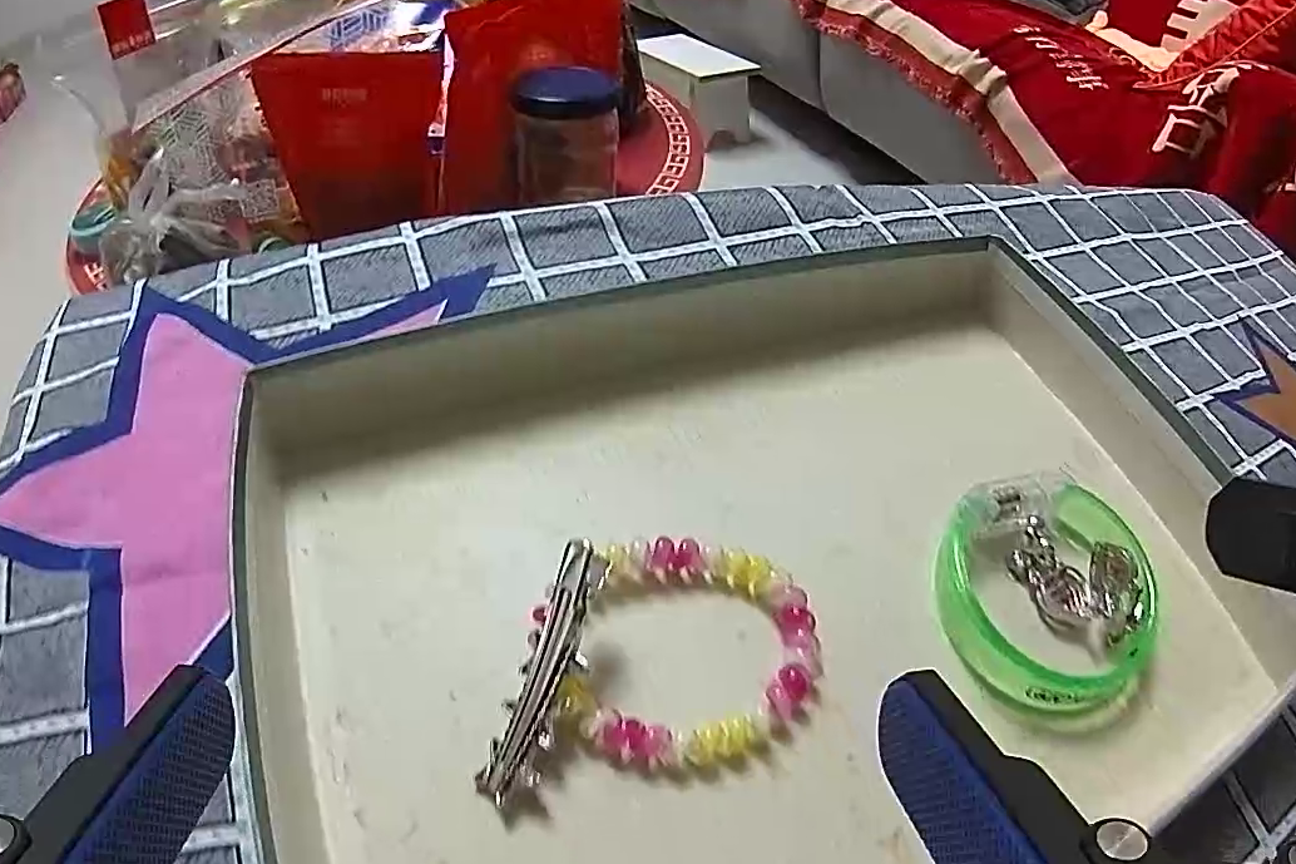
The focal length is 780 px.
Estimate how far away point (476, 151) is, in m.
0.594
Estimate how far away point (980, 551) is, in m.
0.203
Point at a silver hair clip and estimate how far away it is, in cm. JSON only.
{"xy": [538, 684], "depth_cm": 16.9}
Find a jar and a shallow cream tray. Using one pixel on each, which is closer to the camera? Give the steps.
Jar: pixel (565, 131), depth ≈ 60.0 cm
Shallow cream tray: pixel (647, 395), depth ≈ 25.4 cm
Comparison: 25.4 < 60.0
Closer to the camera: shallow cream tray
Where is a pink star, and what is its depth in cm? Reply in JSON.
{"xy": [144, 457], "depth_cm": 24.4}
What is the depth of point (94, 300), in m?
0.310
